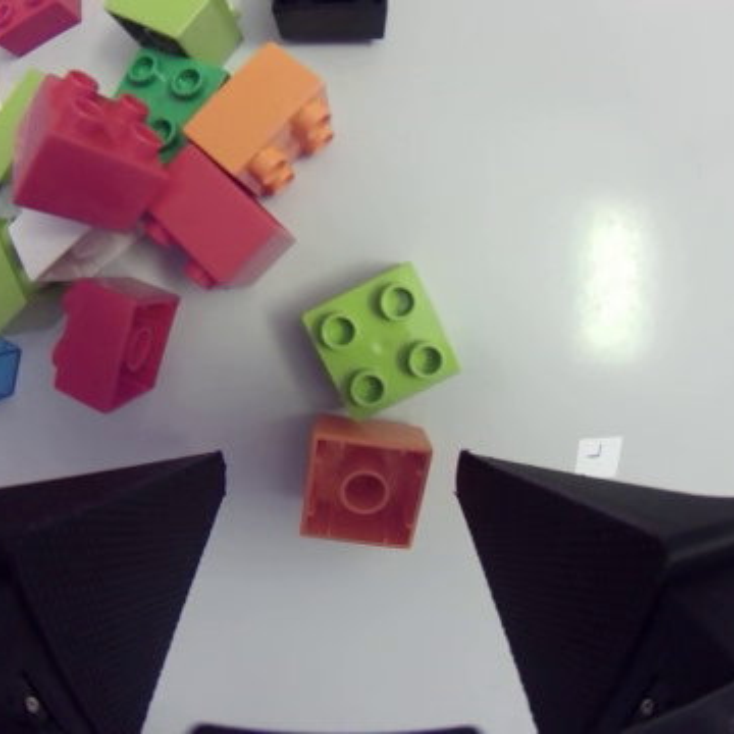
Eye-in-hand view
If you number the objects in this photo along a horizontal line so that the orange brick @ x=264, y=123 gets a larger number than the green brick @ x=376, y=329, do you start counting from the right or left? Return JSON. -> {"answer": "right"}
Seen from the camera, is the motion left or right when the hand shifts sideways from where the green brick @ x=376, y=329 is to where the orange brick @ x=264, y=123 is? Return JSON. -> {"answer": "left"}
